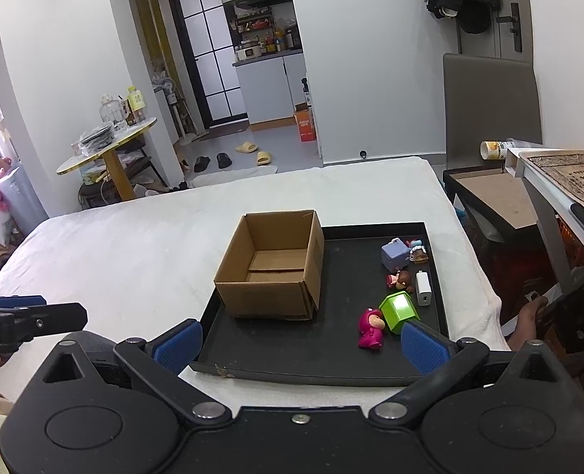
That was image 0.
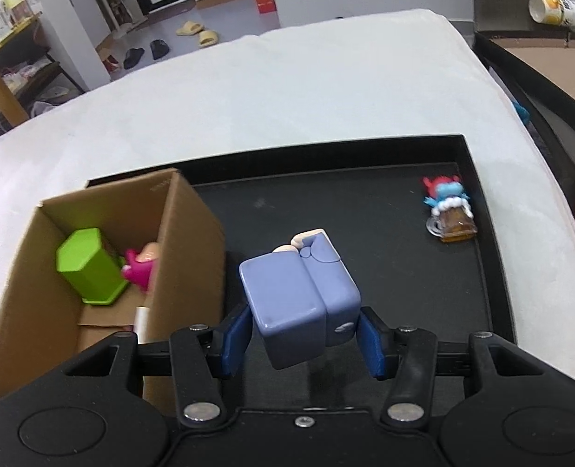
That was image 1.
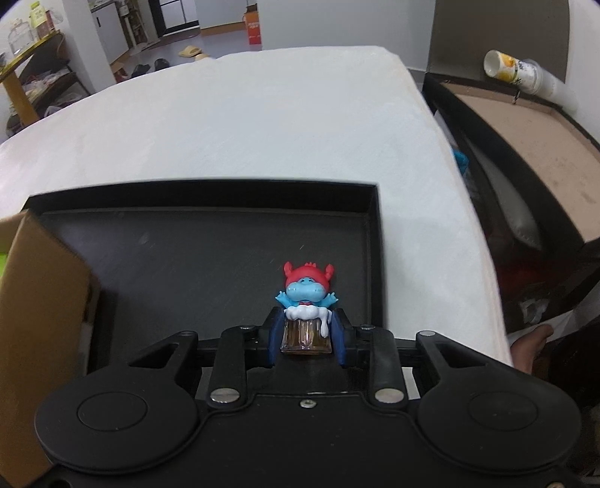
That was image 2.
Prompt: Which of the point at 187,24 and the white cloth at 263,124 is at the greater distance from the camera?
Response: The point at 187,24.

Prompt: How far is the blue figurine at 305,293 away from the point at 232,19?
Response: 269.4 cm.

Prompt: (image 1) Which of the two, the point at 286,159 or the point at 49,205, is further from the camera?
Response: The point at 286,159.

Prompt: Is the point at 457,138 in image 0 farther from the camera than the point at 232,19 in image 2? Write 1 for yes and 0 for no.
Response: 0

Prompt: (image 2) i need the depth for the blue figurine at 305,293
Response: 13.0 cm.

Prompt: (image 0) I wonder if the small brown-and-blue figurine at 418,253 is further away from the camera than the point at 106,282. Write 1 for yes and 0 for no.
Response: 0

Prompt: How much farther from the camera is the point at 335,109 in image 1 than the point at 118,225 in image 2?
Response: 16.2 cm.

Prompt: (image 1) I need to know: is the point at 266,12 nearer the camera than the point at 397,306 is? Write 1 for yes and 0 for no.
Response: 0

